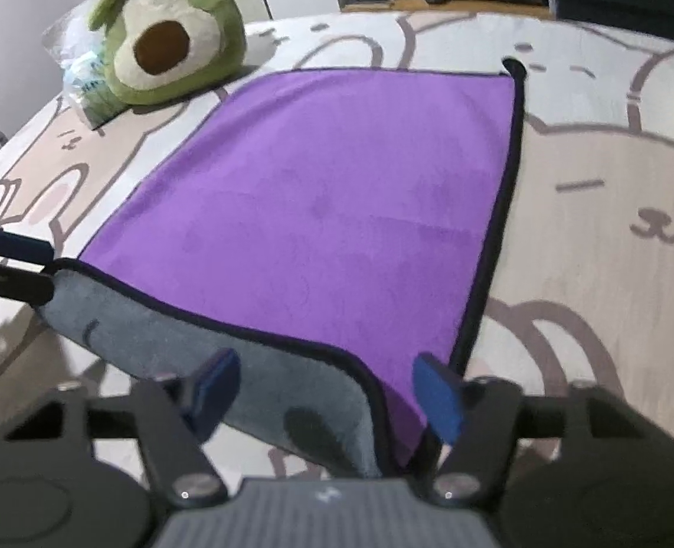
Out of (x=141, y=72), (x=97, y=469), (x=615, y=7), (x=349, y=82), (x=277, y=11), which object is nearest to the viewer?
(x=97, y=469)

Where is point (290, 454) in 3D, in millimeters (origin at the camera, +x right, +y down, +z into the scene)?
(-22, 85, 193)

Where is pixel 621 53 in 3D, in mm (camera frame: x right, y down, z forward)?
(296, -224, 341)

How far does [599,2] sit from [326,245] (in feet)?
3.377

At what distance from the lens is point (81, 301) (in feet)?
0.845

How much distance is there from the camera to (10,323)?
0.295 m

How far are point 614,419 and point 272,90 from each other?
1.326 ft

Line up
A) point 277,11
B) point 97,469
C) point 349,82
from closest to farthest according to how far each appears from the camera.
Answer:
1. point 97,469
2. point 349,82
3. point 277,11

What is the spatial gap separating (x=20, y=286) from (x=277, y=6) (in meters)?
2.334

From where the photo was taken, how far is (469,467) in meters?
0.062

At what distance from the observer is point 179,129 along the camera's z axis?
1.365ft

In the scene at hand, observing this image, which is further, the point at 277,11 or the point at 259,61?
the point at 277,11

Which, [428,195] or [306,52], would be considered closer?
[428,195]

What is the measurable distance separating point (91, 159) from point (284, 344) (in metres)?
0.374

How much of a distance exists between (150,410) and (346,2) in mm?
2335

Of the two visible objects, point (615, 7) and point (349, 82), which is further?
point (615, 7)

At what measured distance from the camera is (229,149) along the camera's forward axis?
350 mm

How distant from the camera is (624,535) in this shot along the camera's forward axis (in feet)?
0.133

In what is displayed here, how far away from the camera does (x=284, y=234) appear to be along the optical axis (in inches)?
10.83

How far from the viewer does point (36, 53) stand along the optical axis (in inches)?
32.08

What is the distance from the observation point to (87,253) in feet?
1.029

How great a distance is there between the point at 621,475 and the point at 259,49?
56.9cm

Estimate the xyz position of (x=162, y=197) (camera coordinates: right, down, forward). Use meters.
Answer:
(-0.141, -0.061, 0.332)
